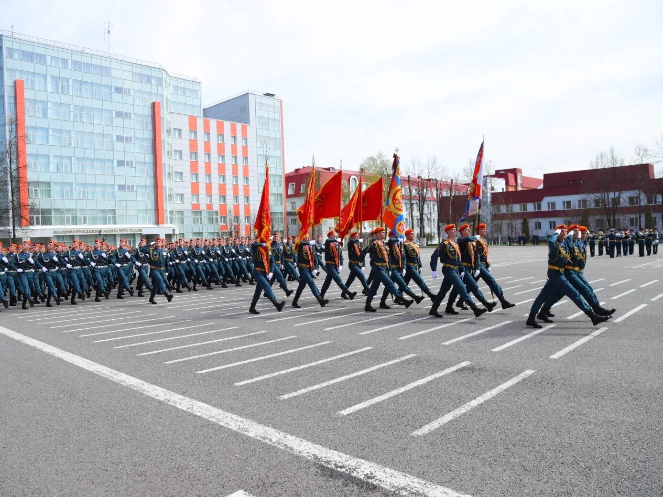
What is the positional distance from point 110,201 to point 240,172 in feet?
57.6

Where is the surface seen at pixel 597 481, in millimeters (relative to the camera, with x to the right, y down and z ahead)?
(1794, 1574, 3578)

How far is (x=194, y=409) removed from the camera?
517cm

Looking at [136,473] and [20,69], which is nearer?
[136,473]

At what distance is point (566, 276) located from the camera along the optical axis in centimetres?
945

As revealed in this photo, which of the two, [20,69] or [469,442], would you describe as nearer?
[469,442]

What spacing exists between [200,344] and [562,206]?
74661mm

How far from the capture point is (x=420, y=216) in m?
66.1

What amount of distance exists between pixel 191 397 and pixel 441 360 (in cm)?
328

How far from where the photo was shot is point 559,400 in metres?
5.22

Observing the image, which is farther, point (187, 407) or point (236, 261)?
point (236, 261)

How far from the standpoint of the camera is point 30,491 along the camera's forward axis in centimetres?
352

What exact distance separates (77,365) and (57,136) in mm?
48973

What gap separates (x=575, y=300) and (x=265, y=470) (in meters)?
6.99

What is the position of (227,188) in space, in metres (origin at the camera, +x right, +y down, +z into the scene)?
(-12.76, -7.39, 63.72)

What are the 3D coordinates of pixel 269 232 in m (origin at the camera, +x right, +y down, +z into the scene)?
(-1.54, -0.40, 13.01)

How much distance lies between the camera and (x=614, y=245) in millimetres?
34537

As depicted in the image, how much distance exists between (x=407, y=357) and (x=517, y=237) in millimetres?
69787

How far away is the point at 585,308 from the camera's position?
29.9 ft

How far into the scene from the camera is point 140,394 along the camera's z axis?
5.72 m

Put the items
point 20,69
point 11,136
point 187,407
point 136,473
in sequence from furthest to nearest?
point 20,69
point 11,136
point 187,407
point 136,473

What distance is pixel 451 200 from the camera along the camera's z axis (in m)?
60.1

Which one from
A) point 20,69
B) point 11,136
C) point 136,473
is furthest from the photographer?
point 20,69
